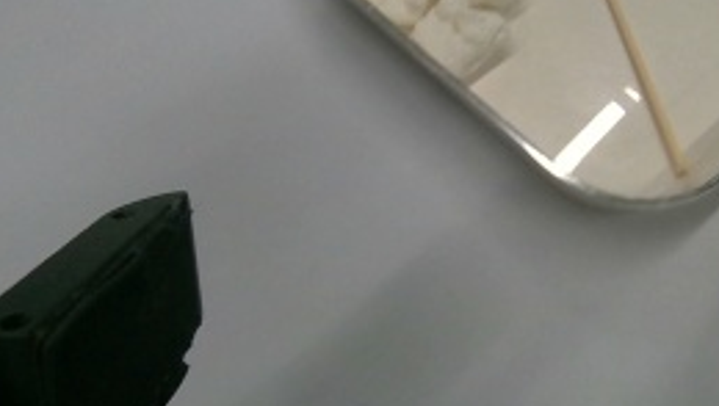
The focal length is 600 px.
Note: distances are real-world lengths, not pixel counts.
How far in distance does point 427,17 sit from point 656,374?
115mm

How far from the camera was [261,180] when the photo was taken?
16.9 centimetres

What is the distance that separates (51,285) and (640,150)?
15.0 centimetres

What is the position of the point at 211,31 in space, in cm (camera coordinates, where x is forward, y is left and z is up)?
(19.4, 4.7, 5.5)

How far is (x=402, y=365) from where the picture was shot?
14.5 centimetres

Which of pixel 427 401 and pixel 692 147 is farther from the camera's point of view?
pixel 692 147

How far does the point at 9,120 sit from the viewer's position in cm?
18.4

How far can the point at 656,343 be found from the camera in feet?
0.47

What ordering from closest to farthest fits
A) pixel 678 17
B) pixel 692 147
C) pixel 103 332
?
1. pixel 103 332
2. pixel 692 147
3. pixel 678 17

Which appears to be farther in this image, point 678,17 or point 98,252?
point 678,17

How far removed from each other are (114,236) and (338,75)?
0.380 ft

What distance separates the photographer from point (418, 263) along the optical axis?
156mm

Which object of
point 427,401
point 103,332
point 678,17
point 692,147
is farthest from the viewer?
point 678,17

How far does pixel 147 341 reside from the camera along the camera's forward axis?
8.0 cm

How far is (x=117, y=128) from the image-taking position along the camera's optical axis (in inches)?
7.09

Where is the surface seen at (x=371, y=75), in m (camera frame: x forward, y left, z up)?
(0.183, -0.004, 0.039)

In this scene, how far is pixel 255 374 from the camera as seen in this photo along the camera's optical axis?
0.15 metres

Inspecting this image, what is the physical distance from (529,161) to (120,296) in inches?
4.36

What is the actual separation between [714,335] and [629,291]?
22 millimetres

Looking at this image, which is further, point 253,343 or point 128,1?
point 128,1

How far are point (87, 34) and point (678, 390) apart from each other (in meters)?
0.20

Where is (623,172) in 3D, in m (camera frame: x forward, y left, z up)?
(0.161, -0.073, 0.008)

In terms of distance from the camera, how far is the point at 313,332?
5.90 inches
